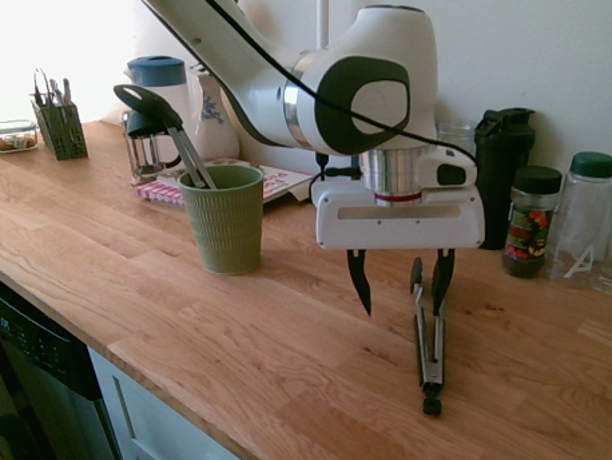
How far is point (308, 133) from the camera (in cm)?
48.4
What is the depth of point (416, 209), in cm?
60.2
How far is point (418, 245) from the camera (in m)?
0.620
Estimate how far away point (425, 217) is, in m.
0.602
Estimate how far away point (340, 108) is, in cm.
45.8
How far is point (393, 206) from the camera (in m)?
0.604
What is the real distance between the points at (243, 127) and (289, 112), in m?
0.095
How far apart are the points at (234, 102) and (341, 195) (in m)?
0.151
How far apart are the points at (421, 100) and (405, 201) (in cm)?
10.6
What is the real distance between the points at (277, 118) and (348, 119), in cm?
8.2
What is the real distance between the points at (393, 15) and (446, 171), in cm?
15.9
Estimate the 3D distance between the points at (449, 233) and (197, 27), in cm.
33.2
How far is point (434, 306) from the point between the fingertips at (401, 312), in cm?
4.7
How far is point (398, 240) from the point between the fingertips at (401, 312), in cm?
11.0
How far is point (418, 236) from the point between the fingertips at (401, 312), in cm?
11.7
